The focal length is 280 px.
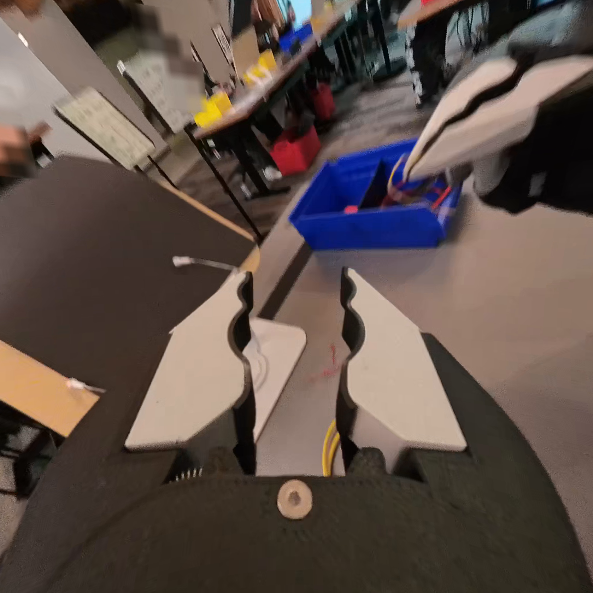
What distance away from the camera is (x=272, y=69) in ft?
8.604

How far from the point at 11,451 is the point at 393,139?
335.4 centimetres

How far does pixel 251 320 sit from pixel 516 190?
1.587ft

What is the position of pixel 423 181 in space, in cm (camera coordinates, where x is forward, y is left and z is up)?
(57.3, -25.5, 23.1)

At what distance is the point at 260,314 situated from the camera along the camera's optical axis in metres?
0.606

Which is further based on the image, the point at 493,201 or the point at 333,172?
the point at 333,172

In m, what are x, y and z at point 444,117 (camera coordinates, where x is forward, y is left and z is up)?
(0.170, -0.088, 0.106)

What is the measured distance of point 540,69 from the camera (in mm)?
162

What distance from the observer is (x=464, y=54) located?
2.514 metres

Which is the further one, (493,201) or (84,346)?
(84,346)

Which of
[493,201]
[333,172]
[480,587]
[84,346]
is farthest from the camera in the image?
[333,172]

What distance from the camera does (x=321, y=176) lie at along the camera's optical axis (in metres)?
0.674

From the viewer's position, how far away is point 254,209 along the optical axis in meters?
2.690

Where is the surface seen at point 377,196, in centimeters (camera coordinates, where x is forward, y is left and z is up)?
(60.8, -17.4, 21.3)

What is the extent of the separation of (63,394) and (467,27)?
3559 mm

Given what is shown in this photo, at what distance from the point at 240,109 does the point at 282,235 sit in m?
1.826

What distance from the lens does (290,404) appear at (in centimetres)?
43.9

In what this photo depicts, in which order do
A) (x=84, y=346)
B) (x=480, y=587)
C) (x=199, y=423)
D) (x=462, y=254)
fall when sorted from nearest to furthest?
(x=480, y=587) < (x=199, y=423) < (x=84, y=346) < (x=462, y=254)

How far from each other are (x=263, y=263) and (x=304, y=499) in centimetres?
69.5

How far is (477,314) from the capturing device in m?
0.391

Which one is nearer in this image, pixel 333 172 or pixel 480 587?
pixel 480 587

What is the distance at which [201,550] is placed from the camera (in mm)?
43

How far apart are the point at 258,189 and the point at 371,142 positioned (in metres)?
1.061
